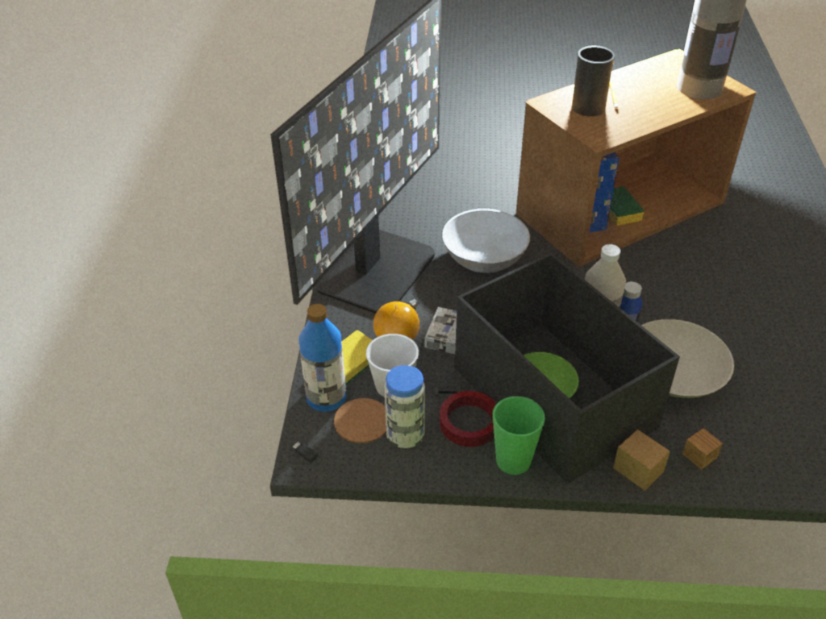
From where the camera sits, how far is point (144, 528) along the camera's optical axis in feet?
6.928

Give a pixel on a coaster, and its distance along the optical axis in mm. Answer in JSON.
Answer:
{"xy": [360, 421], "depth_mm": 1463}

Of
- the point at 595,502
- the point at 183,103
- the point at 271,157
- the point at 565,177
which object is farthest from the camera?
the point at 183,103

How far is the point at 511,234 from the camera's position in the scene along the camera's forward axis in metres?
1.781

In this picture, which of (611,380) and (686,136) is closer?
(611,380)

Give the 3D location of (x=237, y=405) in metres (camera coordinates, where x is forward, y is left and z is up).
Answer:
(2.392, 0.476, -0.259)

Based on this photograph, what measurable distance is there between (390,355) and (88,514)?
3.474 feet

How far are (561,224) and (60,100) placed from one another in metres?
2.611

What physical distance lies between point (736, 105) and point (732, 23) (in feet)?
0.680

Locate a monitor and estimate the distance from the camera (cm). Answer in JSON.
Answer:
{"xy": [360, 168], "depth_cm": 153.5}

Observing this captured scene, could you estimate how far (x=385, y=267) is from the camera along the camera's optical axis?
1.739m

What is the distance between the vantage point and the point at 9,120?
3.474 m

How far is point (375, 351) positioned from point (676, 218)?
0.751 metres

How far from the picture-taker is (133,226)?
9.755 ft

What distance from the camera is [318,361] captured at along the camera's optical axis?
55.12 inches

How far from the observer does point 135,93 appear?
3619 millimetres

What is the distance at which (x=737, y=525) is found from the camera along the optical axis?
210.5 centimetres

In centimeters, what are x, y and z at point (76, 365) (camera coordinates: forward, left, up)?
(250.4, 95.7, -15.9)

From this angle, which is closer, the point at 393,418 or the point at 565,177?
the point at 393,418
